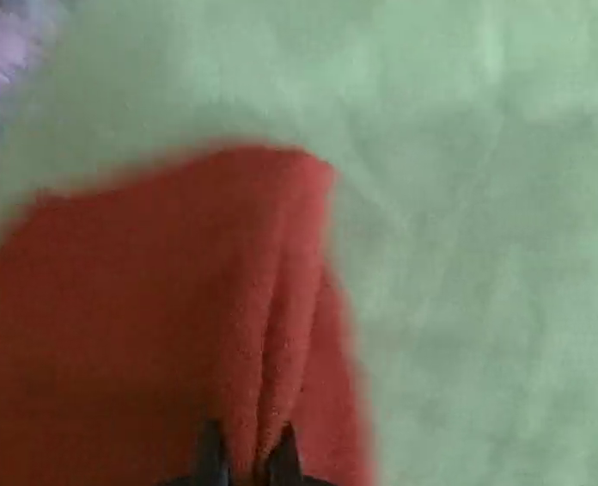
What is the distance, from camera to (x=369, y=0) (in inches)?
9.87

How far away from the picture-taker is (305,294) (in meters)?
0.144

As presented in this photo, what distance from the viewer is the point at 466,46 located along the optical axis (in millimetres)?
216

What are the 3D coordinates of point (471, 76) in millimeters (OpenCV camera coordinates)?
(75, -72, 212)

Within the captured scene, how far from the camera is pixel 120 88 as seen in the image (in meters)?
0.333

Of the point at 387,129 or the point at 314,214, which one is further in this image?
the point at 387,129

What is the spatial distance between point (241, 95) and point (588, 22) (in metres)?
0.178

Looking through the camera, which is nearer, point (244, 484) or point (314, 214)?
point (244, 484)

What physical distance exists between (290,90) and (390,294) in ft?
0.409

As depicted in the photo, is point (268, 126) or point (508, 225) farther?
point (268, 126)

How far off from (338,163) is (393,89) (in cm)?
4.4

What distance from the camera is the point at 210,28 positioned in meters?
0.312

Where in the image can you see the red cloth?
[112, 352]

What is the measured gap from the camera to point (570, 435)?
0.136m

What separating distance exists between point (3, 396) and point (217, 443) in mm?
128

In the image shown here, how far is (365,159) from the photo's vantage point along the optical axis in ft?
0.726

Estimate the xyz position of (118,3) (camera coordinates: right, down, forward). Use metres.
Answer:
(-0.138, -0.193, 0.372)

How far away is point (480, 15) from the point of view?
0.708ft
